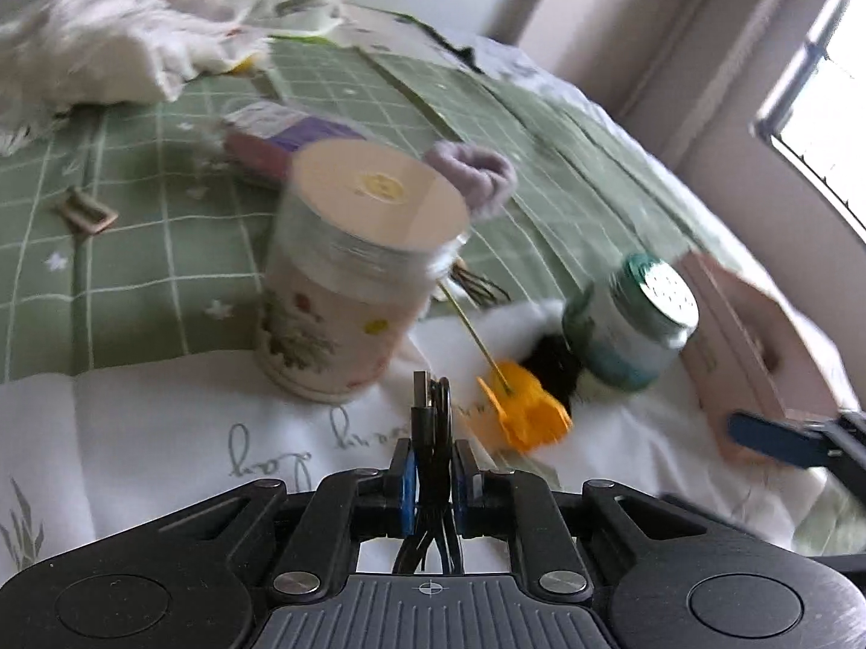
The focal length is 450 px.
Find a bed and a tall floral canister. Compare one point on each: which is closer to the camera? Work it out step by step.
Bed: at (125, 234), depth ≈ 21.2 cm
Tall floral canister: at (342, 283), depth ≈ 15.6 cm
Compare the depths: 15.6 < 21.2
Closer to the camera: tall floral canister
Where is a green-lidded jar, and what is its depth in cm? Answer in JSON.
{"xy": [632, 319], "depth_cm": 25.9}
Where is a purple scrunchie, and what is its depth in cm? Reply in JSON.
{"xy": [475, 177], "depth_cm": 31.6}
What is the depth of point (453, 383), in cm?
24.7
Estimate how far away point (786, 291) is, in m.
1.291
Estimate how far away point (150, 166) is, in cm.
25.4
